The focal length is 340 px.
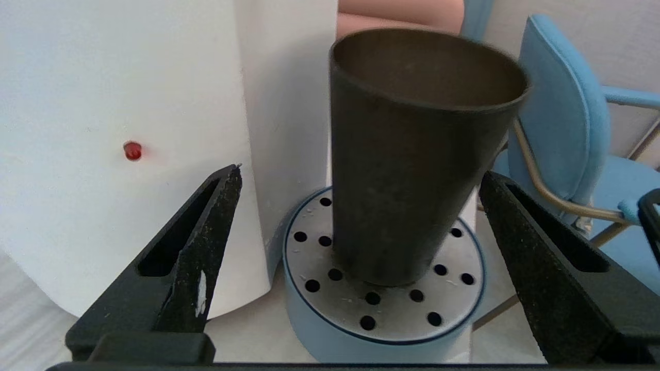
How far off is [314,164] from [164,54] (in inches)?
5.03

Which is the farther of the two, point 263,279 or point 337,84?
point 263,279

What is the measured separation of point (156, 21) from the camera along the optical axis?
0.109 metres

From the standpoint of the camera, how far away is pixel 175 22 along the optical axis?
0.362ft

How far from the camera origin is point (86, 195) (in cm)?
15.1

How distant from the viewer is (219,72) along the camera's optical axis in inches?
4.89

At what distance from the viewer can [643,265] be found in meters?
0.692

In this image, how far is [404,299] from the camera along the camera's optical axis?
0.186m

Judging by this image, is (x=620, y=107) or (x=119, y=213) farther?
(x=620, y=107)

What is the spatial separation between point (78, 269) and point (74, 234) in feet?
0.105

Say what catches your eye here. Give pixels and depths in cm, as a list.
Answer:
- cup [412,154]: 12.5 cm

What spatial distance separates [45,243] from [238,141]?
0.125 meters

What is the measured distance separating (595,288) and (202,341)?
8.6cm

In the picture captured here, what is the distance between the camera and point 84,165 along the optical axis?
5.54 inches

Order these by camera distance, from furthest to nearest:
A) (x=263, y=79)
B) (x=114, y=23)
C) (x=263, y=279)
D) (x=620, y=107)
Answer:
(x=620, y=107) → (x=263, y=279) → (x=263, y=79) → (x=114, y=23)

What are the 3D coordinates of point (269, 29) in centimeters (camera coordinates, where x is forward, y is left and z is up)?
(13.4, 2.4, 6.4)

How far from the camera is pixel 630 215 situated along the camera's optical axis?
554 millimetres

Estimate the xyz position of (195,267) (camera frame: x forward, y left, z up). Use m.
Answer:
(0.091, 0.037, -0.021)
